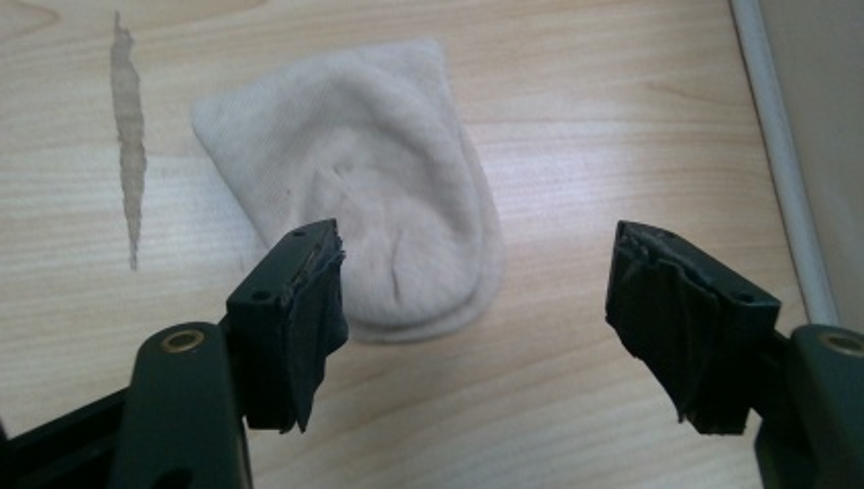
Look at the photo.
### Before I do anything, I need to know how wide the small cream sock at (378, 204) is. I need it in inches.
3.3

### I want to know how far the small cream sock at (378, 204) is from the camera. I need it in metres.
0.164

